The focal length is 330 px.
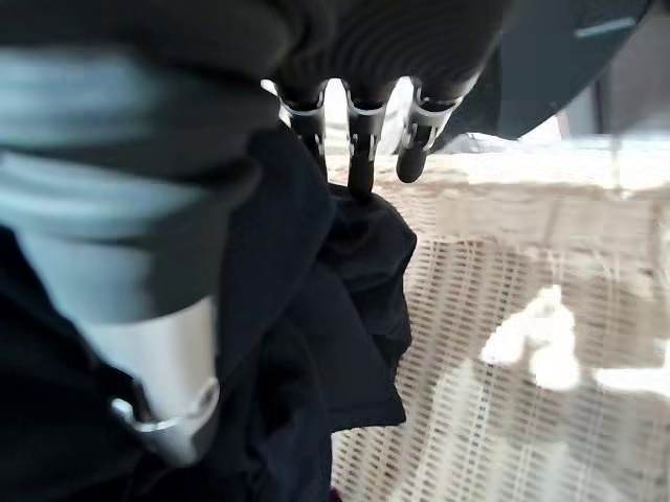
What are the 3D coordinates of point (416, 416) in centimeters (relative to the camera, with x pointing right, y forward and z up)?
(7.4, 25.4, -11.5)

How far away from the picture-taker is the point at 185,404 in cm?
7.6

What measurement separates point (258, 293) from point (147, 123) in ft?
0.174

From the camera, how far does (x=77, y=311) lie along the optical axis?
2.40 inches

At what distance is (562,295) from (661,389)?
0.072 metres

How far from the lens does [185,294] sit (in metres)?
0.064

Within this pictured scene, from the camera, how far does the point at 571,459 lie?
0.669ft

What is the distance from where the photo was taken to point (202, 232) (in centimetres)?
6.0

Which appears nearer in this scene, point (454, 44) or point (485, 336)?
point (454, 44)

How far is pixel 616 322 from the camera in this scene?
0.207 m

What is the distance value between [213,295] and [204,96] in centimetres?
3.9

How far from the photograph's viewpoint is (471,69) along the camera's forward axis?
7.7cm

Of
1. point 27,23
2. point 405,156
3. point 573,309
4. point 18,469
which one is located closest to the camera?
point 27,23

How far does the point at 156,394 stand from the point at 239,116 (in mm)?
60

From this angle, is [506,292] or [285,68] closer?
[285,68]

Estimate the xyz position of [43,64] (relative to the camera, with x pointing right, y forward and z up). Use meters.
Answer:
(-0.033, 0.039, 0.024)

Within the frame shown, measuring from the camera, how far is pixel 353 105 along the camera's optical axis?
119mm
